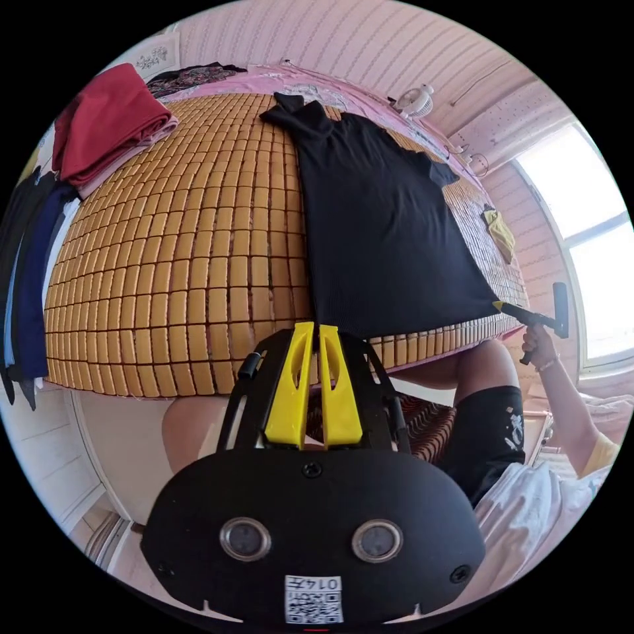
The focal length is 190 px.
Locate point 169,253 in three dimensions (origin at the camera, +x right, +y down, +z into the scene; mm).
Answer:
(-195, -89, 182)

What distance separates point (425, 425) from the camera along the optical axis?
0.350m

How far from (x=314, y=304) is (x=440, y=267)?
0.282 m

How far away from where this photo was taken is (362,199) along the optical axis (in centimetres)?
28.9

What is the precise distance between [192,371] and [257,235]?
0.618 feet

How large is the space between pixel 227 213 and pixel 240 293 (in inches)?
4.83

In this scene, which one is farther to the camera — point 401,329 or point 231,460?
point 401,329

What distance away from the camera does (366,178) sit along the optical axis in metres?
0.307

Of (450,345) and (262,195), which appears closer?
(262,195)

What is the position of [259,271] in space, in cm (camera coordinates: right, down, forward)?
(-7.6, -6.4, 21.8)

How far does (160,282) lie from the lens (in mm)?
175

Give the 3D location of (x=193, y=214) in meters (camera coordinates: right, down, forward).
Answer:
(-0.179, -0.152, 0.198)

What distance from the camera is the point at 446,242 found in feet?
1.132

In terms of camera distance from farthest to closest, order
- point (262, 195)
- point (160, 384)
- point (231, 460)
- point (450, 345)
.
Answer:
point (450, 345), point (262, 195), point (160, 384), point (231, 460)

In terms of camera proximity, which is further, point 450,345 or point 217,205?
point 450,345

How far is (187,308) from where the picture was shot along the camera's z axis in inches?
7.26

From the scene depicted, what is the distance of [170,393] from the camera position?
17.2cm

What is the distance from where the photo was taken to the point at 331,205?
264mm

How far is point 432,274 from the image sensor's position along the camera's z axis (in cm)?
30.9

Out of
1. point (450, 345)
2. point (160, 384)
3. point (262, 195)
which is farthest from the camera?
point (450, 345)

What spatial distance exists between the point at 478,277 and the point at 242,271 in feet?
1.707

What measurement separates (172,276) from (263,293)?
121 millimetres

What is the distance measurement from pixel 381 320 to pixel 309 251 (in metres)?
0.137
